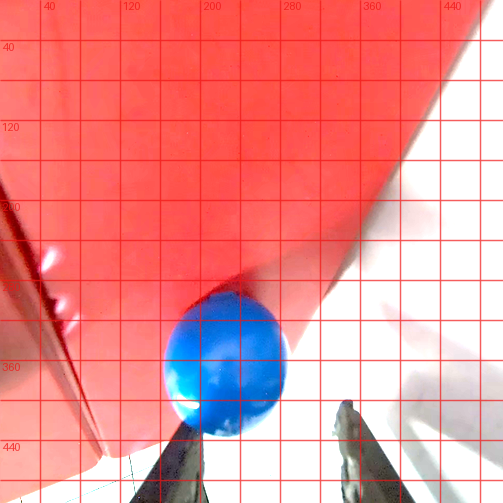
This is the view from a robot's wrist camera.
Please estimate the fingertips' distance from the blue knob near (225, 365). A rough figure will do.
3 centimeters
